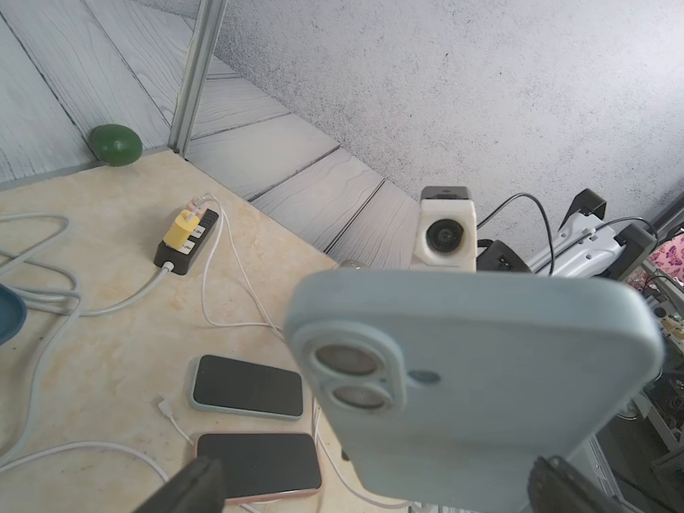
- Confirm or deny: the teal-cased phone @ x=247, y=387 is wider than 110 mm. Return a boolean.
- False
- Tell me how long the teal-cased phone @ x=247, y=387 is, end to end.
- 150 mm
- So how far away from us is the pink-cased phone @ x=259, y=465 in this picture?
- 382 mm
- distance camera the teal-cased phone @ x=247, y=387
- 441 mm
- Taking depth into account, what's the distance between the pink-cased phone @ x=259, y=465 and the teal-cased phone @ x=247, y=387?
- 94 mm
